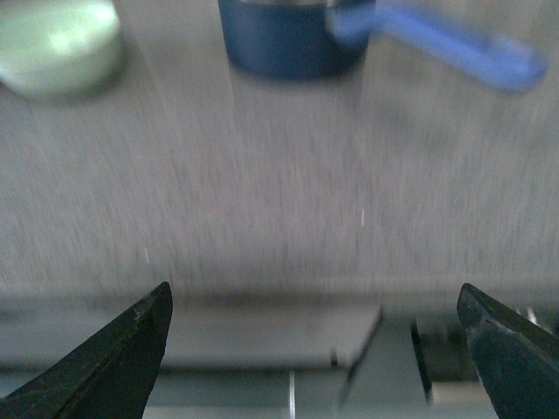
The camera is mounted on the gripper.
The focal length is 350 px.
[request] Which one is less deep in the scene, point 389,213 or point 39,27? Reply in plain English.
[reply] Comparing how far point 389,213 and point 39,27 are from the camera, the nearer is point 389,213.
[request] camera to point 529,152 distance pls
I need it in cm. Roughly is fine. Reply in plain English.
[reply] Point 529,152 has a depth from the camera of 28 cm.
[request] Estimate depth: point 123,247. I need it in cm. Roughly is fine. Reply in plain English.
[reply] Along the camera's viewing axis, point 123,247 is 24 cm out.
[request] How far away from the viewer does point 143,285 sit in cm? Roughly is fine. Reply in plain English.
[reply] The camera depth at point 143,285 is 23 cm.
